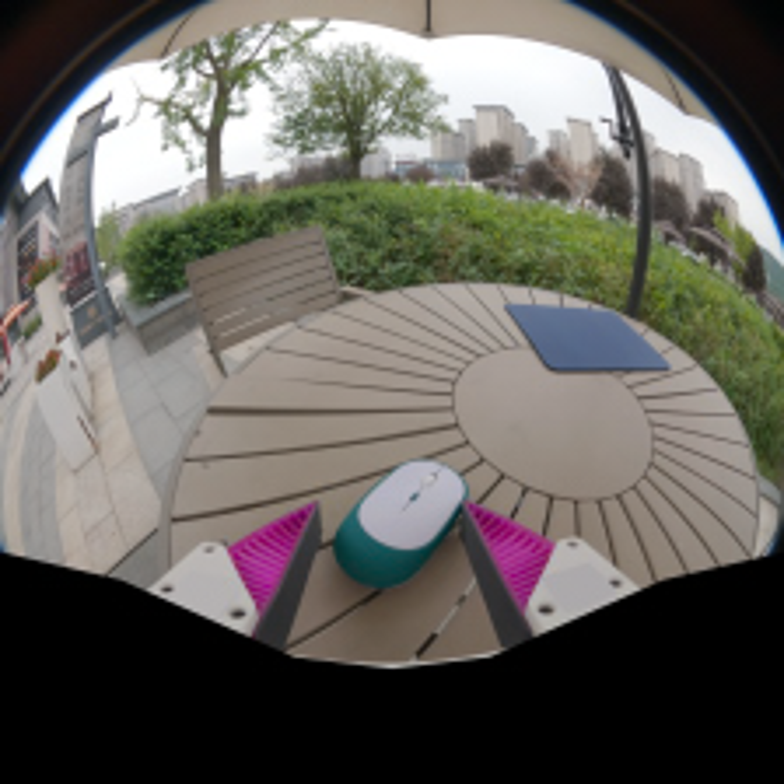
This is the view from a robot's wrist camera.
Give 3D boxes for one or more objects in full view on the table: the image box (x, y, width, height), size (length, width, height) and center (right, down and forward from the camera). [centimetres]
1. teal and white mouse: [332, 462, 137, 126], [9.1, 5.2, 3.6], [0.8, 8.4, 17.8] cm

